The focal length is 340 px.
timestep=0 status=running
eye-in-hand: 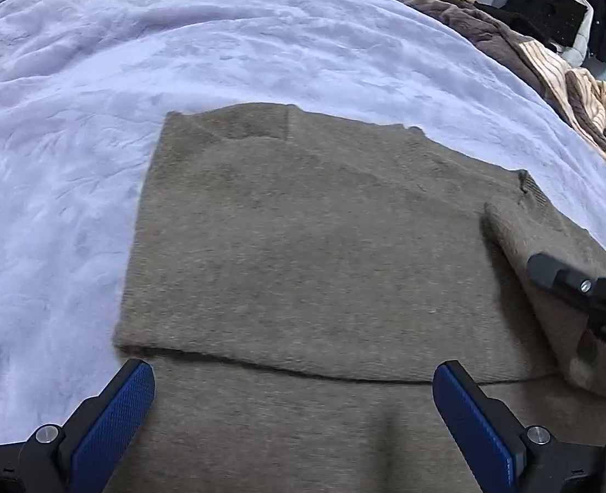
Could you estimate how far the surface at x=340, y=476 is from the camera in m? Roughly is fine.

0.11

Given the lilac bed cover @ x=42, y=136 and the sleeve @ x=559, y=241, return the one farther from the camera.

sleeve

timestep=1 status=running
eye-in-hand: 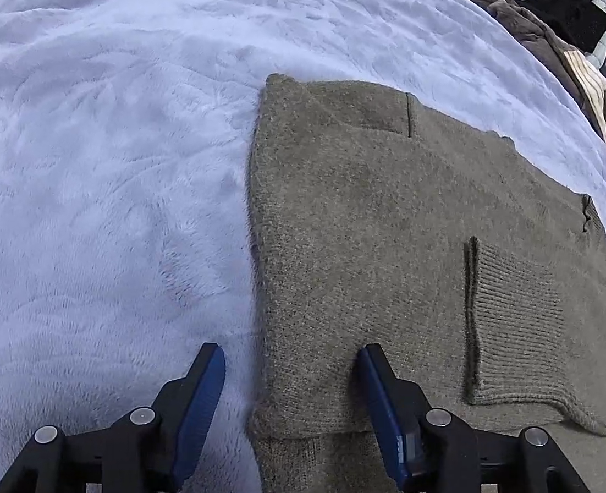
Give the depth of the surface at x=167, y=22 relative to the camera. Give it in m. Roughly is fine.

0.17

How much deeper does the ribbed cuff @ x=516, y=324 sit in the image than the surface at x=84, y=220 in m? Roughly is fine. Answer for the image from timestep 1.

0.04

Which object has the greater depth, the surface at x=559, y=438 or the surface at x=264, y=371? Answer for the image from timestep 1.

surface at x=559, y=438

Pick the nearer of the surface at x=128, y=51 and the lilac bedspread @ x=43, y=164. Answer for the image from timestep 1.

lilac bedspread @ x=43, y=164

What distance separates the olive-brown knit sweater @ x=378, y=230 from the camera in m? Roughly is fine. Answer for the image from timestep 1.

0.14

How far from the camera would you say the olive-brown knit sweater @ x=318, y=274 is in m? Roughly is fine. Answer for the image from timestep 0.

0.17

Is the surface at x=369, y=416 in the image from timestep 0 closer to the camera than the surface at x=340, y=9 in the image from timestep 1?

Yep

